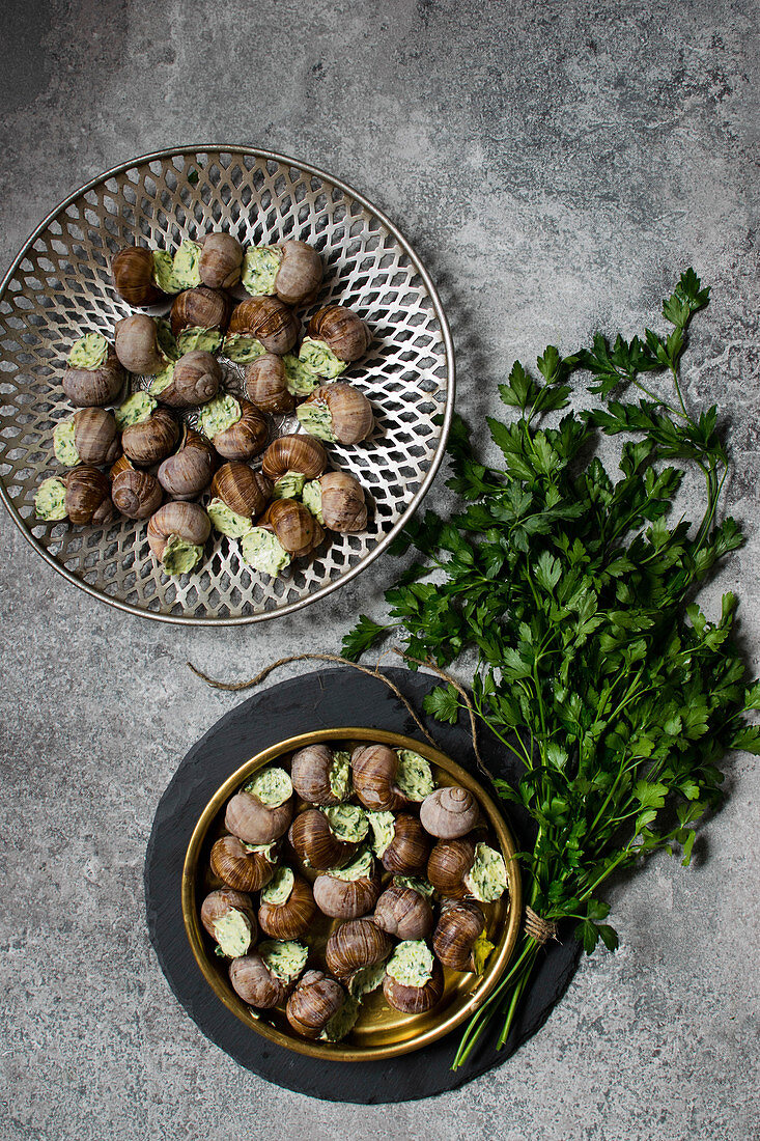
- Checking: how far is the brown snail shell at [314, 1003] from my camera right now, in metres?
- That's 0.547 metres.
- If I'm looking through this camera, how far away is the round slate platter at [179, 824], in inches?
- Looks like 23.7 inches.
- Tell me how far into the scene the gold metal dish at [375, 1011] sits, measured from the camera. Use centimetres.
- It's 57.8 centimetres away.
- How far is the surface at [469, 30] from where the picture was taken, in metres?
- Looks like 0.601 metres.
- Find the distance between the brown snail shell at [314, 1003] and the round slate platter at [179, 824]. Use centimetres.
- Straight line: 13.5 centimetres.
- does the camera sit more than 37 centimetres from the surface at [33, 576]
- yes
